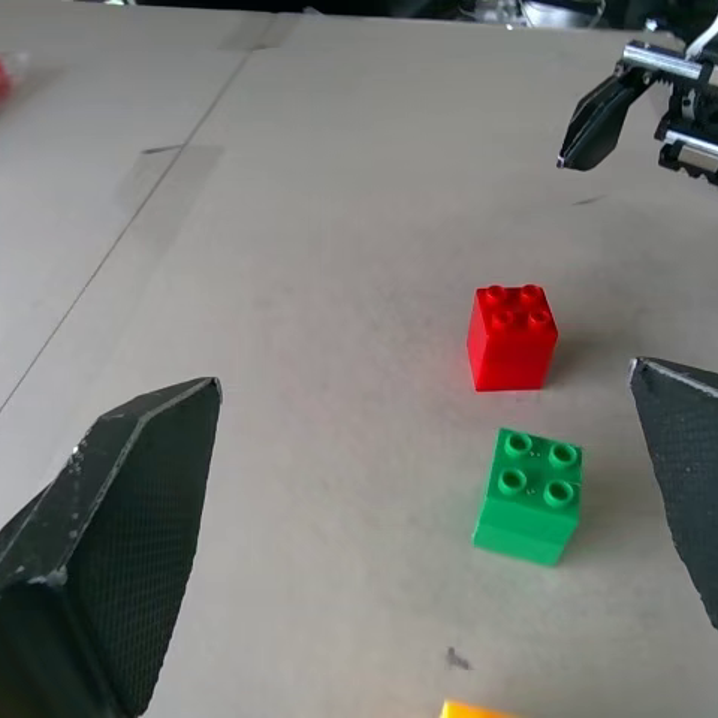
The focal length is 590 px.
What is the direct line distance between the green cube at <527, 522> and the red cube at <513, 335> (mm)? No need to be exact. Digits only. 82
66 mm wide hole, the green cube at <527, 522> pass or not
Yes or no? Yes.
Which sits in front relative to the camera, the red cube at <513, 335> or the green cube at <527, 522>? green cube
